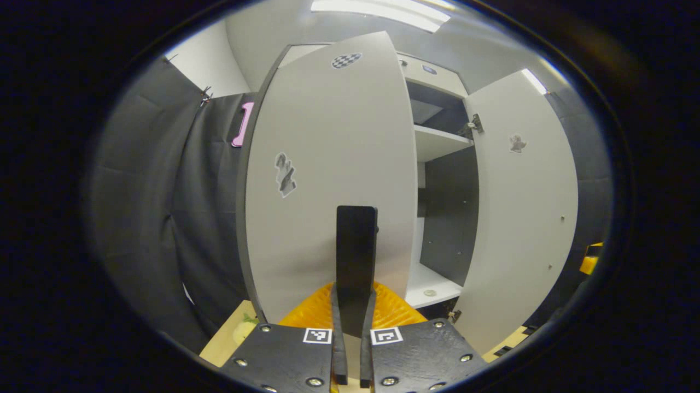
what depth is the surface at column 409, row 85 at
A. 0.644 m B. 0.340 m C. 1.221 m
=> B. 0.340 m
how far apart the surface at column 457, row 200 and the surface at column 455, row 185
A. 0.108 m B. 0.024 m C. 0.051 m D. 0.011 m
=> C. 0.051 m
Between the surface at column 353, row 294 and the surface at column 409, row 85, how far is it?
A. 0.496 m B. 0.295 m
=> A. 0.496 m
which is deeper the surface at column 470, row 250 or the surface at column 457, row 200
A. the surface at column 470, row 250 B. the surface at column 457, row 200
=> B. the surface at column 457, row 200
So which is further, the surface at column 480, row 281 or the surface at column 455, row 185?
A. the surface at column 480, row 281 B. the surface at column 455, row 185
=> B. the surface at column 455, row 185
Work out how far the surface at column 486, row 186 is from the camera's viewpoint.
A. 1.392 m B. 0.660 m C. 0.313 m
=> C. 0.313 m
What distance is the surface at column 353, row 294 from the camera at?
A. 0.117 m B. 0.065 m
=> A. 0.117 m
